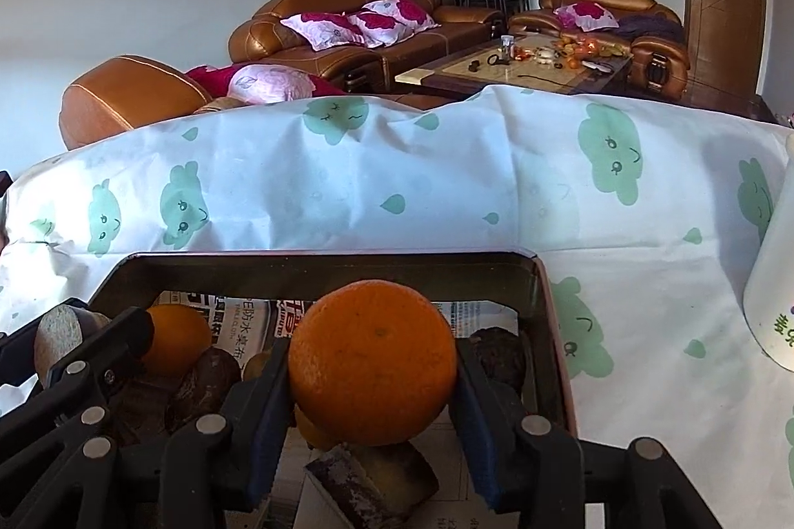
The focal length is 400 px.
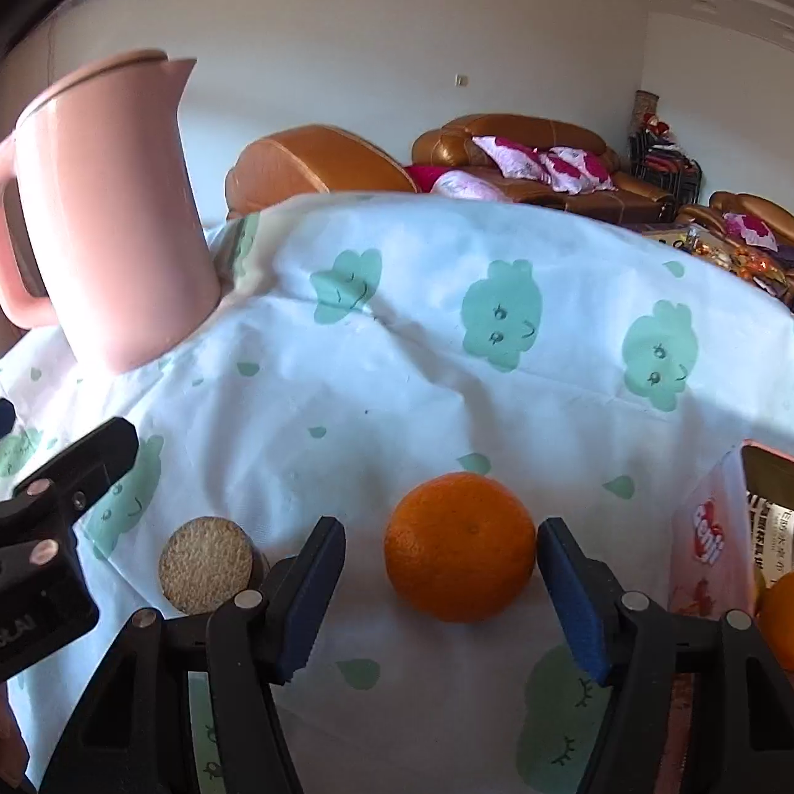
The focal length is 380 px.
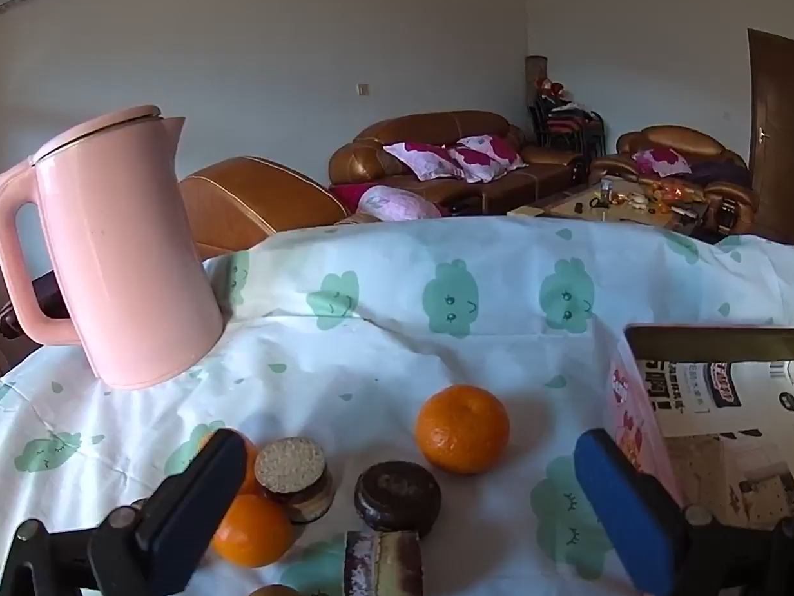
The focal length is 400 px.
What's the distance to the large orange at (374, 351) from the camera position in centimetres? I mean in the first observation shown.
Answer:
9.5 centimetres
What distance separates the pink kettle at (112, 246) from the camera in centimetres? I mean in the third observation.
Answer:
22.3 centimetres
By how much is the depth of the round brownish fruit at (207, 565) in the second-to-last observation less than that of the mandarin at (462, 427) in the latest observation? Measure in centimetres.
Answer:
8.4 centimetres
